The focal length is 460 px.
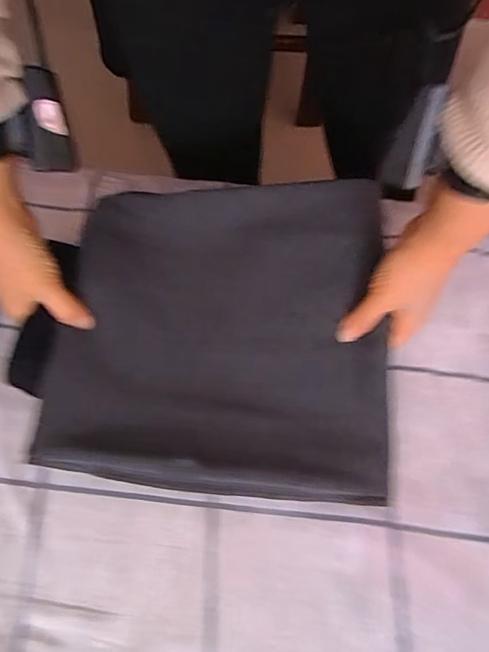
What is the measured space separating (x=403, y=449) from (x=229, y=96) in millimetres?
460

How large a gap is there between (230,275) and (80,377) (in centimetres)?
17.1

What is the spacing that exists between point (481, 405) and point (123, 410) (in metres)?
0.334

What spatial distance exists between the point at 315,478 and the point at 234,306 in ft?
0.564

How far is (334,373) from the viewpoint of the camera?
1.324 feet

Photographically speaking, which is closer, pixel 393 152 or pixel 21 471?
pixel 393 152

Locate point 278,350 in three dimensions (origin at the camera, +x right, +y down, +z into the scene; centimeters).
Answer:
(3.1, 2.3, 41.9)

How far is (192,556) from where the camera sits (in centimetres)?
38.2

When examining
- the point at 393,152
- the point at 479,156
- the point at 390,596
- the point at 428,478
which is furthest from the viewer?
the point at 428,478

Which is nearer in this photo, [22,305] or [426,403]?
[22,305]

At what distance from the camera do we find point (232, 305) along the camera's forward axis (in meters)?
0.438

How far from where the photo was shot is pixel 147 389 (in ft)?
1.282

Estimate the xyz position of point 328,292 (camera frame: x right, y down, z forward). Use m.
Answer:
(0.078, -0.030, 0.431)

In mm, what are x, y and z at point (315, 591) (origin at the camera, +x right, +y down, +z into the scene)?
(60, 222, 376)

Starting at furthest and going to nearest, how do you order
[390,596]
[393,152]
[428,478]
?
[428,478] → [390,596] → [393,152]

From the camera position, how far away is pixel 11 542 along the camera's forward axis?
38.0 cm

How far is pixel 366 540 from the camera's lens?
386 millimetres

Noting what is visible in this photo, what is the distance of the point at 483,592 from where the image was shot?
373mm

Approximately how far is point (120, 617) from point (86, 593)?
34 mm

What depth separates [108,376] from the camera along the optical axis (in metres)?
0.383

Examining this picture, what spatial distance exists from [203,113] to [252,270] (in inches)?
10.35

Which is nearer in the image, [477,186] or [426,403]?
[477,186]

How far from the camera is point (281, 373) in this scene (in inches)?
16.13
